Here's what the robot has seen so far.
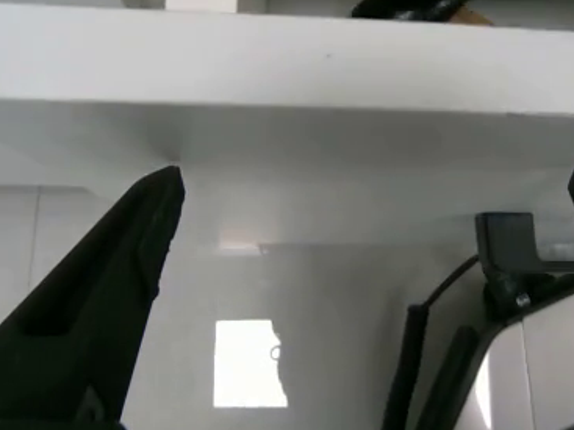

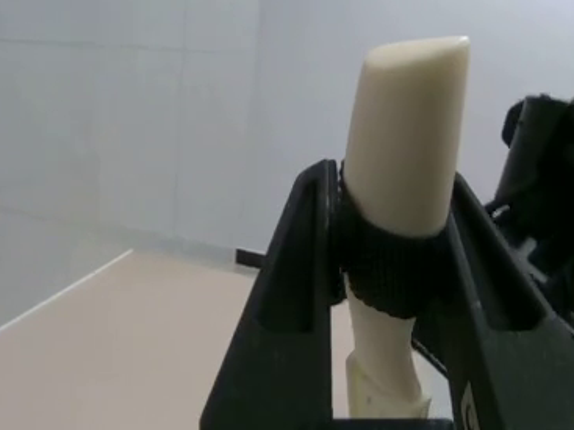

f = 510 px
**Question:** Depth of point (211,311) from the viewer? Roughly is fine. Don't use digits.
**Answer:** nine hundred six millimetres

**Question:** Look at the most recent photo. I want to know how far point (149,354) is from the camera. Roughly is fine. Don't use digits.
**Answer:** seven hundred sixty-four millimetres

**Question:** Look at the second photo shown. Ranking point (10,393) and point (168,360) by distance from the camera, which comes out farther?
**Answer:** point (168,360)

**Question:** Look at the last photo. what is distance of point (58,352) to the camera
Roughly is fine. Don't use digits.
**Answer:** seven hundred forty-five millimetres

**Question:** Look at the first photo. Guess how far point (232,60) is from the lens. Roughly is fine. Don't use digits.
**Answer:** ninety-nine millimetres

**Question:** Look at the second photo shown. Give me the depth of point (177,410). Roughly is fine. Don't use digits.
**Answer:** six hundred forty-nine millimetres

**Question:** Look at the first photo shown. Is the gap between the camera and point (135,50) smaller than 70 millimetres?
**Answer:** no

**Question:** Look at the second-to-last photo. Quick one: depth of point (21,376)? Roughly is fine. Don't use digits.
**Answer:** seventy-seven millimetres

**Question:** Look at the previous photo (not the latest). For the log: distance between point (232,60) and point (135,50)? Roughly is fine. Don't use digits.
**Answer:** nineteen millimetres

